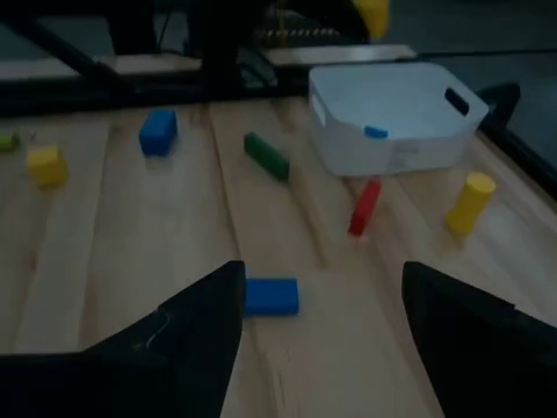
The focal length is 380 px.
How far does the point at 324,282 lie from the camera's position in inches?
13.63

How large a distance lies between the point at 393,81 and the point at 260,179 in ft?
0.78

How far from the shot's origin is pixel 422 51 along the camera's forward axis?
9.631ft

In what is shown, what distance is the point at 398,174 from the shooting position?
0.47 metres

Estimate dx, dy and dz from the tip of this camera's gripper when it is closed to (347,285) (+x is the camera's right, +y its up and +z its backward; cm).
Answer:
(4.9, -5.1, -23.6)

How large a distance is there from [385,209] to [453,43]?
3.29 meters

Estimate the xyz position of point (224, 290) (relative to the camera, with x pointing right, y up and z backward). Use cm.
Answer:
(-1.2, -1.8, -8.4)

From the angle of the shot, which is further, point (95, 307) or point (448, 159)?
point (448, 159)

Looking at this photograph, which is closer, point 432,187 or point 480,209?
point 480,209

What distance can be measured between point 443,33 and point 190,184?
355.0 cm

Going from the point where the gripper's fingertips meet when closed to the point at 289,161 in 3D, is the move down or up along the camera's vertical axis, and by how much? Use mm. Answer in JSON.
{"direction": "up", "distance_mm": 78}

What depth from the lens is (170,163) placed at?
46.4 cm

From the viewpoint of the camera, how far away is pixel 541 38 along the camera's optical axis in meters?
3.26

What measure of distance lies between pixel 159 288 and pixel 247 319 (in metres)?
0.08

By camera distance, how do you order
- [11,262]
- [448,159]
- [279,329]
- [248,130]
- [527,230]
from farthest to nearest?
[248,130] > [448,159] > [527,230] > [11,262] > [279,329]

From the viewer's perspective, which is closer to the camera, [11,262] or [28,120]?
[11,262]

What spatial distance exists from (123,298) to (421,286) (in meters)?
0.29

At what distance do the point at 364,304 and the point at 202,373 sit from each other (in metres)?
0.28

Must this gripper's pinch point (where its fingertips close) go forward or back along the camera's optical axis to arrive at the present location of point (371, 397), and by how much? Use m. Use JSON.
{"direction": "forward", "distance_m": 0.165}

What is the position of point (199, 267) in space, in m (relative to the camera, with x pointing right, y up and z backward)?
(-0.073, -0.054, -0.353)

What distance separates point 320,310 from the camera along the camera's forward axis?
325mm

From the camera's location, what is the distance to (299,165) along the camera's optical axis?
471mm

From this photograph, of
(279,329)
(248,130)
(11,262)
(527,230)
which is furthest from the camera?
(248,130)

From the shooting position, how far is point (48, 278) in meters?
0.34

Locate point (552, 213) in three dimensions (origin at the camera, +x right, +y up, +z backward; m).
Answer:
(0.321, -0.005, -0.427)

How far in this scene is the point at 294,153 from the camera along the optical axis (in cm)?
48.6

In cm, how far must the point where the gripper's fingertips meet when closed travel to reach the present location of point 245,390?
20.5
